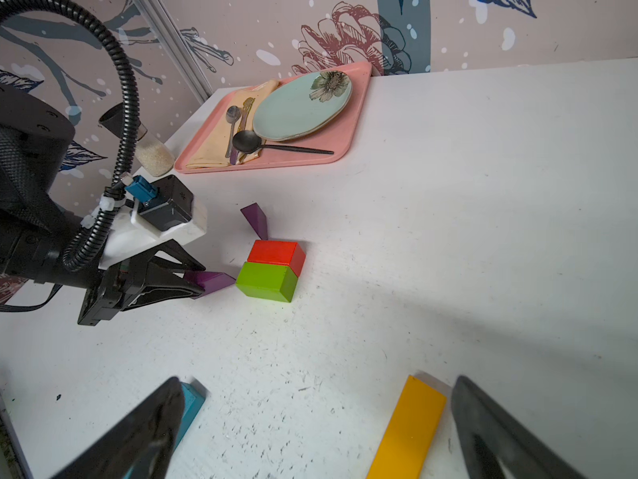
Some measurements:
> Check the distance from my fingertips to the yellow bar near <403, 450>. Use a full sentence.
From the end effector fingertips to the yellow bar near <403, 450> it is 144 mm.
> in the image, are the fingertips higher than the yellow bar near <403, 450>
Yes.
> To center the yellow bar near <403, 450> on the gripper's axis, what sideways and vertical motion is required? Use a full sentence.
Aligning the claw with the yellow bar near <403, 450> in the tool frame takes 60 mm to the right and 123 mm down.
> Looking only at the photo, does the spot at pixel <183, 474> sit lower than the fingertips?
Yes.
